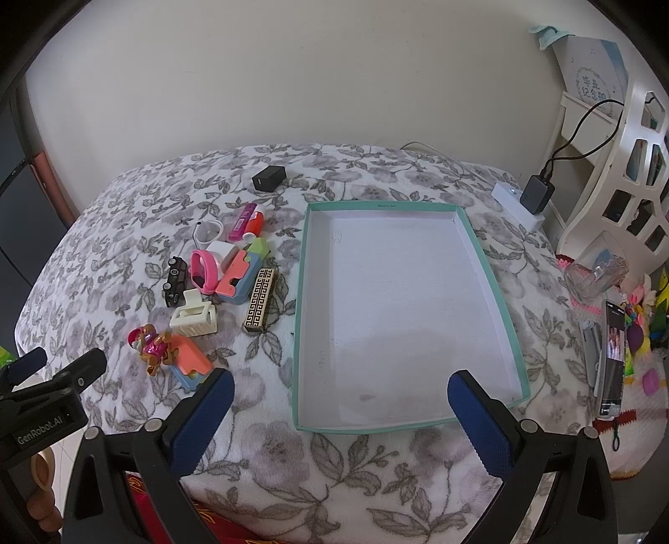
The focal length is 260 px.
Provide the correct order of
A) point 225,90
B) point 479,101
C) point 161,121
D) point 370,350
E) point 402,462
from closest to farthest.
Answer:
point 402,462 < point 370,350 < point 479,101 < point 225,90 < point 161,121

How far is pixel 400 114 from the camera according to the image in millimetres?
486

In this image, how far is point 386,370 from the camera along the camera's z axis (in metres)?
0.253

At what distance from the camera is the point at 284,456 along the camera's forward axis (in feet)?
0.676

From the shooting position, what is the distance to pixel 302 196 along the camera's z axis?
0.423 m

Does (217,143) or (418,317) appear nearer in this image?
(418,317)

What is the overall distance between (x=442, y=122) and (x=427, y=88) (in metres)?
0.093

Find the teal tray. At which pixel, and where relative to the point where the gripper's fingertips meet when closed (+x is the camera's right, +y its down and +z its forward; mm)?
(302,293), offset (-43, -38, 166)

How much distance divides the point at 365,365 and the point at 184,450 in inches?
8.33

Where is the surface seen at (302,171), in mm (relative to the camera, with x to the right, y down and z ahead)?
(-72, -246, 472)

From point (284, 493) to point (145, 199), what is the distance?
68.2 centimetres

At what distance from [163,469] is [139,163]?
3.479 ft

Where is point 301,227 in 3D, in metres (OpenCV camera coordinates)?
(-0.057, -0.101, 0.378)

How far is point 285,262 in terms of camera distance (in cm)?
34.1

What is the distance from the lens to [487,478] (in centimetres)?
17.9

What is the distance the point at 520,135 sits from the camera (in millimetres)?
435

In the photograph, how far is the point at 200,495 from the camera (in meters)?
0.173

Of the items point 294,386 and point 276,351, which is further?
point 276,351
